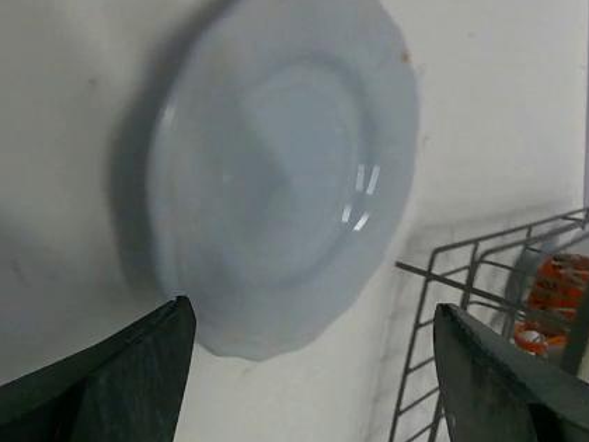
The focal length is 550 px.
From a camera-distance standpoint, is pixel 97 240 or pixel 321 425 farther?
pixel 321 425

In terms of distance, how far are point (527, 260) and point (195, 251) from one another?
39.1cm

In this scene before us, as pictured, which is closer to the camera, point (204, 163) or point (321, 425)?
point (204, 163)

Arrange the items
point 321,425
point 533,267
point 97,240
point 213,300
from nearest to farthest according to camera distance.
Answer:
point 97,240 < point 213,300 < point 321,425 < point 533,267

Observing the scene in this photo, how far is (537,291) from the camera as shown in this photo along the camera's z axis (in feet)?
1.541

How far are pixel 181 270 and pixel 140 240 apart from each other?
0.057ft

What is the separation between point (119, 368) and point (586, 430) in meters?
0.078

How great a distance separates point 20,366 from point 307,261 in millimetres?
118

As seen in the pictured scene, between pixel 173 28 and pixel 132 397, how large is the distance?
116 millimetres

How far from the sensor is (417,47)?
0.280 meters

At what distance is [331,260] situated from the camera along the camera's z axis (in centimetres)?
25.1

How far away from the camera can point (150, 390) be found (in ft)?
0.384

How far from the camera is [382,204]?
0.876 feet

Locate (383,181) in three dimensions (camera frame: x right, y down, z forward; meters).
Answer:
(0.043, -0.019, 0.265)

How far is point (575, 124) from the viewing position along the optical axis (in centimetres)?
52.7

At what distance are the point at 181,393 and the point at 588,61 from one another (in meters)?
0.512

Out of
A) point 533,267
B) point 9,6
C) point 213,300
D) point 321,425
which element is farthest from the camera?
point 533,267

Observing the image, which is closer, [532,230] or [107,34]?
[107,34]

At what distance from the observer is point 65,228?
0.547 feet

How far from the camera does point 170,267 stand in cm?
17.7

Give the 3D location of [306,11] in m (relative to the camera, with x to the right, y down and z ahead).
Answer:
(0.004, -0.072, 0.192)

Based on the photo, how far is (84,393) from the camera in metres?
0.088

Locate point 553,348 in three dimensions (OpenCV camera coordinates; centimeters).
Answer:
(22.3, 11.0, 45.2)
